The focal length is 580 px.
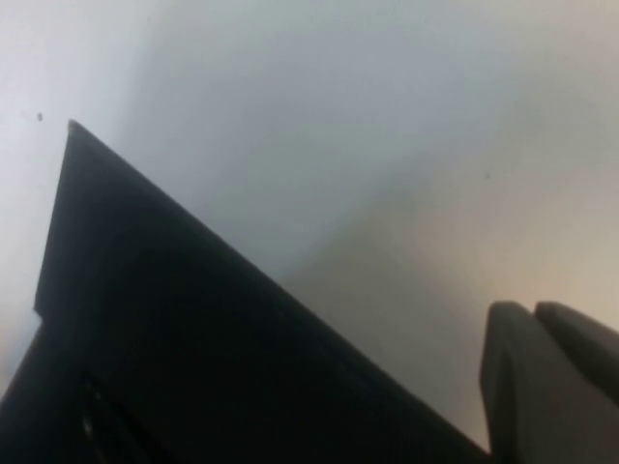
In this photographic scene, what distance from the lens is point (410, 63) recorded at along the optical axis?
21.0 cm

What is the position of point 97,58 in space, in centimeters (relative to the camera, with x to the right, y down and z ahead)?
(-9.0, -8.0, 25.3)

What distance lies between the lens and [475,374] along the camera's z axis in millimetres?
200

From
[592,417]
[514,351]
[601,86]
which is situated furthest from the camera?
[601,86]

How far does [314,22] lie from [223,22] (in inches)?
1.47

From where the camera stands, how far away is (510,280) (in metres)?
0.197

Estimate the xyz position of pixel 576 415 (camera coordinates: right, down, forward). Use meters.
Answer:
(0.031, 0.020, 0.069)

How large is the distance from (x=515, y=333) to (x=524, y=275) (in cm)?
10.3

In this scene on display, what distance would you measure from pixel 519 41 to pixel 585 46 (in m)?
0.020

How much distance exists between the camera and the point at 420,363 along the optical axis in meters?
0.208

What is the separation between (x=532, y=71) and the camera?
19.6 centimetres

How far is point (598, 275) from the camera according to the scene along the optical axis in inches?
7.31

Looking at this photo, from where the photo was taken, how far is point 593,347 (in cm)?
9.4

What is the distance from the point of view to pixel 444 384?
0.204 m

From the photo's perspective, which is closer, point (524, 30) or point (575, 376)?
point (575, 376)

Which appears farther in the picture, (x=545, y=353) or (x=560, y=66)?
(x=560, y=66)

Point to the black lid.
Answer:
(174, 348)

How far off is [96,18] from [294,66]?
94 mm
